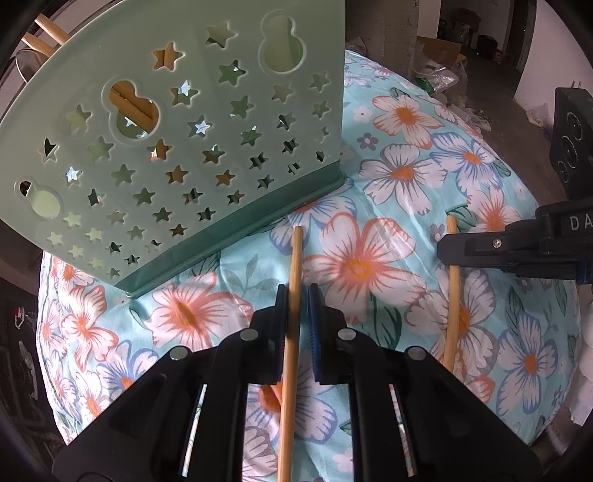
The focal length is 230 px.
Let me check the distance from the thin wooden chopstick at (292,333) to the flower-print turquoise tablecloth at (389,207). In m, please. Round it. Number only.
0.10

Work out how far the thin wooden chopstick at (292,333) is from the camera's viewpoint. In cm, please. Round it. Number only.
10

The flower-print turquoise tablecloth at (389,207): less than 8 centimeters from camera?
No.

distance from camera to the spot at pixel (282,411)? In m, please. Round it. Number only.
0.09

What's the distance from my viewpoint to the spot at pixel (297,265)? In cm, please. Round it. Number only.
12

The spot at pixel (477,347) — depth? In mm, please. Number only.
91

